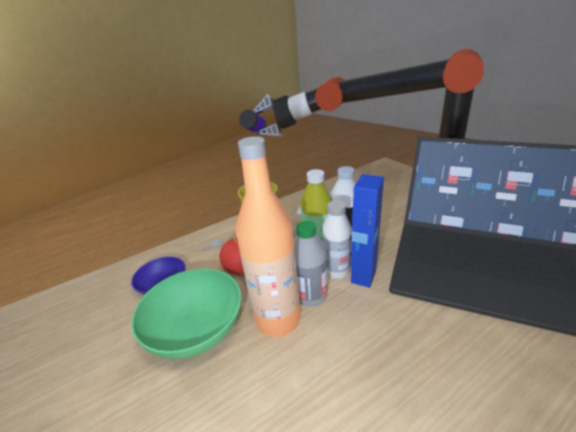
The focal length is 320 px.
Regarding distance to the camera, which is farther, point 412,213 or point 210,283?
point 412,213

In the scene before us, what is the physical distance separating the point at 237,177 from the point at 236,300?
2298 mm

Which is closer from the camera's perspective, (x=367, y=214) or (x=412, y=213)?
(x=367, y=214)

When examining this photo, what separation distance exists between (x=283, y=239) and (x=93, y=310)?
407 millimetres

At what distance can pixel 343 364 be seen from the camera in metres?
0.450

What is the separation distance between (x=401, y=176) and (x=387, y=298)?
47.0cm

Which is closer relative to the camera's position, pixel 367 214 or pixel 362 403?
pixel 362 403

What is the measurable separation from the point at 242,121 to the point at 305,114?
0.582ft

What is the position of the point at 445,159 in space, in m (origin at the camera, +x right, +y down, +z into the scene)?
(0.326, -0.117, 0.667)

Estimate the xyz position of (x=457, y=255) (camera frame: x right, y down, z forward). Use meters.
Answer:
(0.317, 0.073, 0.600)

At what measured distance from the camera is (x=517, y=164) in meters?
0.619

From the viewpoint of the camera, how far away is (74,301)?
600mm

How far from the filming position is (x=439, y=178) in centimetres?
67.2

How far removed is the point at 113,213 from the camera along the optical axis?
2.401m

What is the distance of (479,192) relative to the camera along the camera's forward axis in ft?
2.114

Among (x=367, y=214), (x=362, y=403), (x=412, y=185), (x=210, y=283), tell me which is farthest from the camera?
(x=412, y=185)

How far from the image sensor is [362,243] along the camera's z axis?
1.713 feet

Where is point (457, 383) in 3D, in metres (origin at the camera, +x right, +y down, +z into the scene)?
(0.219, 0.217, 0.415)

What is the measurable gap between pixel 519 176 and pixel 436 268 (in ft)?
0.819

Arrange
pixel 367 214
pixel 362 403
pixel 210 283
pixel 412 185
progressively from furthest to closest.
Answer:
pixel 412 185 > pixel 210 283 > pixel 367 214 > pixel 362 403

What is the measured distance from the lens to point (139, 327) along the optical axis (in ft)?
1.596

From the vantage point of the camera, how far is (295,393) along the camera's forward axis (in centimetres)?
42.2

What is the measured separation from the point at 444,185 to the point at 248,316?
47.1 cm
